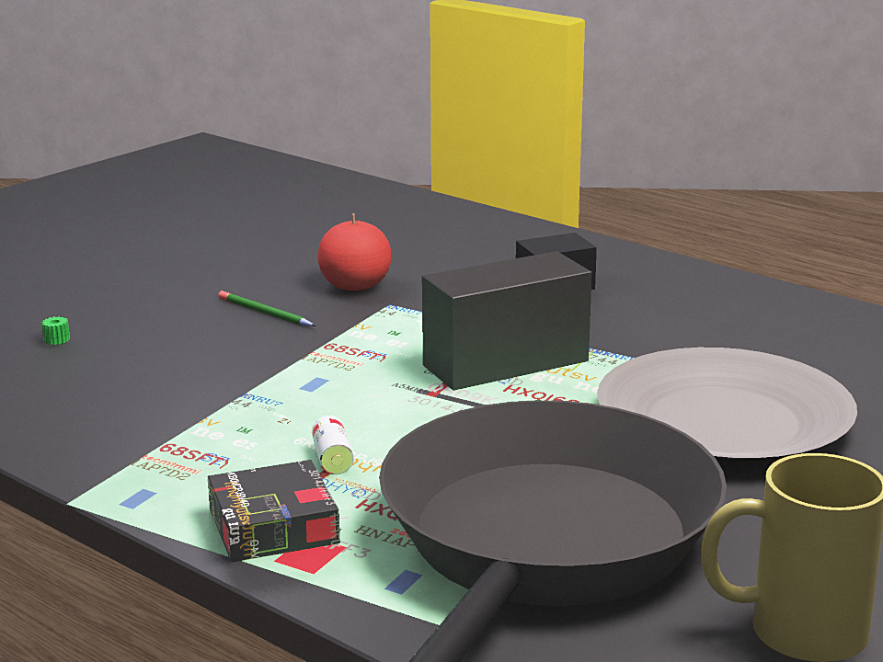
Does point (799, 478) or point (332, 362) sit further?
point (332, 362)

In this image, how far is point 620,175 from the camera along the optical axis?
174.78 inches

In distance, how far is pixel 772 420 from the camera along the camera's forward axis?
4.079ft

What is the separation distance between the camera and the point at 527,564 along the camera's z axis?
3.175 feet

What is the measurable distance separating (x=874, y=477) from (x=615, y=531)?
0.20 metres

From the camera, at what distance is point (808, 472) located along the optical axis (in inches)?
38.31

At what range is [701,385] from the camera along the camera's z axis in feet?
4.27

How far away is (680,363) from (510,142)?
123.6cm

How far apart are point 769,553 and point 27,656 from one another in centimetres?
165.6

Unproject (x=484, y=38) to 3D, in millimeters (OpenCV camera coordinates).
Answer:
(68, -469, 2475)

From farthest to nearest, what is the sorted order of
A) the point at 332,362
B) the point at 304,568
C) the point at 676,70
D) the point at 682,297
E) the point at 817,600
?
the point at 676,70, the point at 682,297, the point at 332,362, the point at 304,568, the point at 817,600

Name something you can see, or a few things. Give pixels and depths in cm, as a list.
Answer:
- plate (734, 400): 127.8 cm

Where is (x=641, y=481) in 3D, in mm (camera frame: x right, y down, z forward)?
(148, 111, 1146)

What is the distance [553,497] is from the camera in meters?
1.13

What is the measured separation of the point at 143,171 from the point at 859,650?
46.90 inches

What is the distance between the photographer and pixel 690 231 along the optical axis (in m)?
4.11

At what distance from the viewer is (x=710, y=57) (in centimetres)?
429.1

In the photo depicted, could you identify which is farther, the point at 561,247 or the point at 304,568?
the point at 561,247
